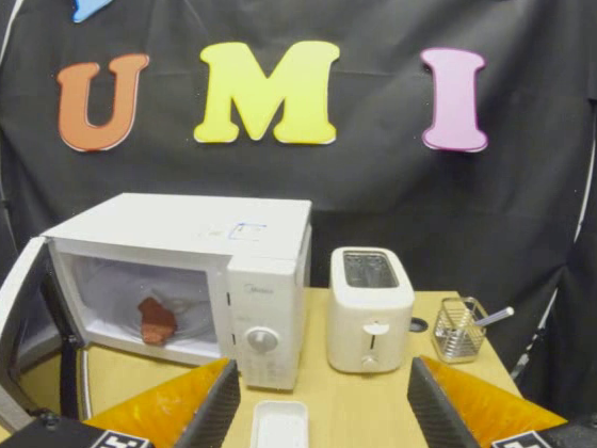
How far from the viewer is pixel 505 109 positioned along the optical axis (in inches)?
28.23

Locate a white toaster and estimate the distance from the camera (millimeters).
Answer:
(369, 308), 469 millimeters

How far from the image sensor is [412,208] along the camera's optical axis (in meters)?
0.833

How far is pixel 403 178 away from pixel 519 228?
0.378 meters

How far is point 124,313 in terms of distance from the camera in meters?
0.552

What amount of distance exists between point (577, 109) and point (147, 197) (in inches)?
44.79

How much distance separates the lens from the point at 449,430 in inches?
3.19

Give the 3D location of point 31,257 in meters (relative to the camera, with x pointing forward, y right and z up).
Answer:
(0.389, -0.399, -0.052)

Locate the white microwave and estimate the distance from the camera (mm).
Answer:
[257, 288], 392 mm

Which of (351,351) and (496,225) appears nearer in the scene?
(351,351)

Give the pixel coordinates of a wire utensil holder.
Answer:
(460,329)

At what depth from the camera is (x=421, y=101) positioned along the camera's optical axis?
752 mm

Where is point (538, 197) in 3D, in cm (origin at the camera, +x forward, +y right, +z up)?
(76.4, 65.6, 8.7)

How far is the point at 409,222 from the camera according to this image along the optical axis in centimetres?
84.4

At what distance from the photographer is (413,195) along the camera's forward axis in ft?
2.703

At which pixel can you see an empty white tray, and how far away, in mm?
[279, 445], 346 mm

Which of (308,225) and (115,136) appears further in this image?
(115,136)

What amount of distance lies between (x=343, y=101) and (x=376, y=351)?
65.2cm

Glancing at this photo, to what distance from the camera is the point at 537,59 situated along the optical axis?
0.652 metres

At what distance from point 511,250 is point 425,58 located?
24.96 inches

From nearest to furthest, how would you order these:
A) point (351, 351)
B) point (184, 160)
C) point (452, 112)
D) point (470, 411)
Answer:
point (470, 411) → point (351, 351) → point (452, 112) → point (184, 160)
